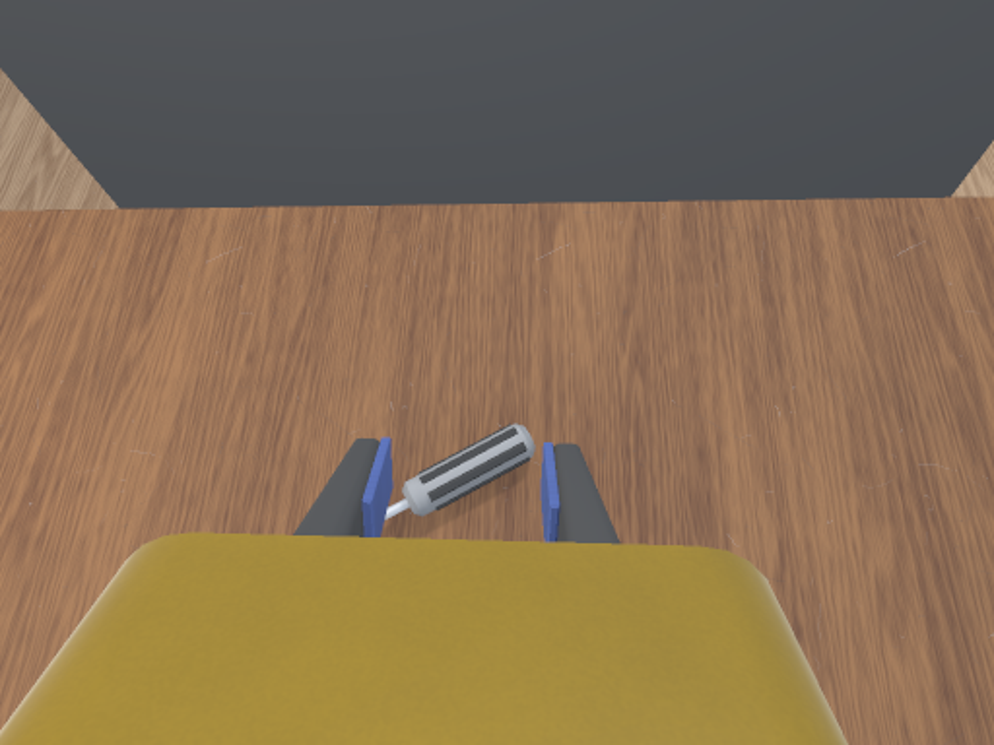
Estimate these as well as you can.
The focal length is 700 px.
The distance between the camera and the screwdriver comes out to 12.9 inches.
Of the spot at pixel x=791, y=224 and the spot at pixel x=463, y=357, the fingertips are closer to the spot at pixel x=463, y=357.
The sideways correction needed to align the end effector with the screwdriver is 0.3 inches left.
Measured at the fingertips, my distance to the spot at pixel x=979, y=321 is 12.7 inches.
